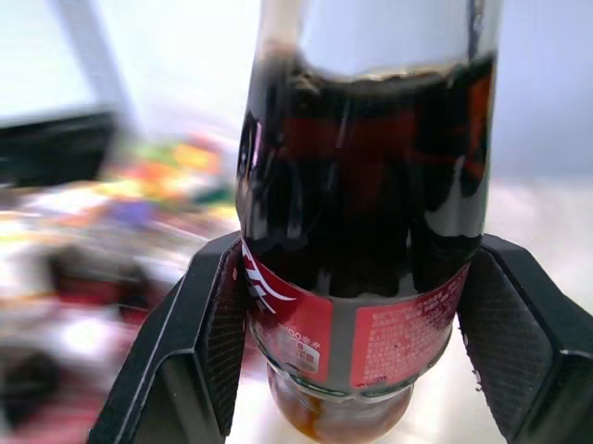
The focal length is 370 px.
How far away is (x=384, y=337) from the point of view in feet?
0.22

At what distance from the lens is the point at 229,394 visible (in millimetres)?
71

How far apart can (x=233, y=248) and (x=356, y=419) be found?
0.05 metres

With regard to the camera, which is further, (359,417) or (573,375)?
(359,417)

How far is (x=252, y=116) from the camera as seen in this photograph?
0.07 m

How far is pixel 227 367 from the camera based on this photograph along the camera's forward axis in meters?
0.07

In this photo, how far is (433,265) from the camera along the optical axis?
62 millimetres

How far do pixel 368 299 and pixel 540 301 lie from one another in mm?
30

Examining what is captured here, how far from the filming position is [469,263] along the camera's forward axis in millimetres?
69

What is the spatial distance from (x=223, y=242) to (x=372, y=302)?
0.04 m

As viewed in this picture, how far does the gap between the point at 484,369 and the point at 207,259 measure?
6.1 centimetres

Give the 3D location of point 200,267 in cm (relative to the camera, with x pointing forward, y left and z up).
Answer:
(7.5, 1.9, -1.0)

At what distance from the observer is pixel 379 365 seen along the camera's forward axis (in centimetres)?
6.9

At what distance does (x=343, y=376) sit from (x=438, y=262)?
0.093 ft

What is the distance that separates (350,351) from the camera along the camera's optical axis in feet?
0.22

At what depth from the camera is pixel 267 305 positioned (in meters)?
0.07

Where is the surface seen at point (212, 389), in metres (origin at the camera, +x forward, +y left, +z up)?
(0.063, 0.014, -0.029)

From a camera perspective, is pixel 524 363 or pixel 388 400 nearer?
pixel 524 363

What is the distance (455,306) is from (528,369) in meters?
0.02

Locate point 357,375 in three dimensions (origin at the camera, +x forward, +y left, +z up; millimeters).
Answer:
(70, -12, -30)
